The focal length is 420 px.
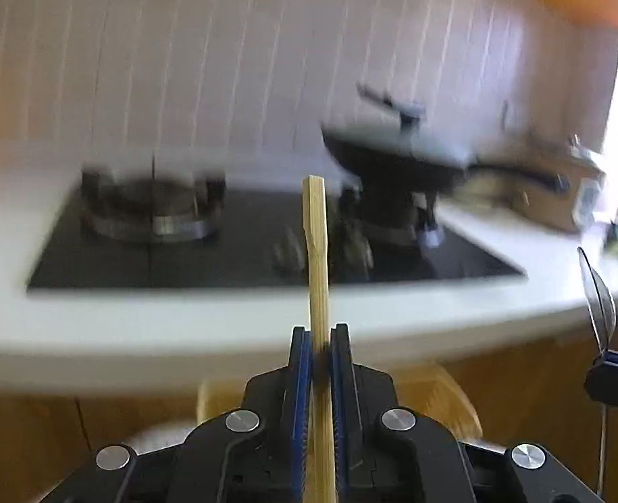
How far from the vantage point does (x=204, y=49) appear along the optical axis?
2.525 ft

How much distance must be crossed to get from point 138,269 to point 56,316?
124 mm

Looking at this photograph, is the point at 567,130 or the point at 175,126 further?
the point at 567,130

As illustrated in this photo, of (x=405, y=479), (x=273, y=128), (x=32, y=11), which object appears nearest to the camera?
(x=405, y=479)

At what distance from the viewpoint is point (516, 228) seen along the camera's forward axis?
36.73 inches

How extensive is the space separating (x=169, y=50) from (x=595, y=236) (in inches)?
49.52

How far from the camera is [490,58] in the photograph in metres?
1.02

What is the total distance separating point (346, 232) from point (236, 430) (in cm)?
60.2

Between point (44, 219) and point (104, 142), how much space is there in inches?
12.43

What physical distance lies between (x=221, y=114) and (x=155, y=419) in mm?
655

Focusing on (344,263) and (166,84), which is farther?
(166,84)

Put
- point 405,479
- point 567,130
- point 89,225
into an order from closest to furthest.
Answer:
point 405,479 → point 89,225 → point 567,130

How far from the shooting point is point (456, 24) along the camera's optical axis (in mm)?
938

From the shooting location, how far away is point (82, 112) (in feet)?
2.40

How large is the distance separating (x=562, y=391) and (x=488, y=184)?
669mm

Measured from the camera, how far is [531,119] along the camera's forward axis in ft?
3.83

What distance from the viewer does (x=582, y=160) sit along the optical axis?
2.983 ft

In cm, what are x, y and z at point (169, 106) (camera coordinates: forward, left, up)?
(79.6, 29.4, 30.0)

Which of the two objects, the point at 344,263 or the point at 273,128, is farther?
the point at 273,128

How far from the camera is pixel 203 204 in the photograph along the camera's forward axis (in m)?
0.63

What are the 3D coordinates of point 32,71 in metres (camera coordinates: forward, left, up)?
(0.648, 0.568, 0.358)

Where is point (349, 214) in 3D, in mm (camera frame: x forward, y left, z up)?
(734, -72, 65)

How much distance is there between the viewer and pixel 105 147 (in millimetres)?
779
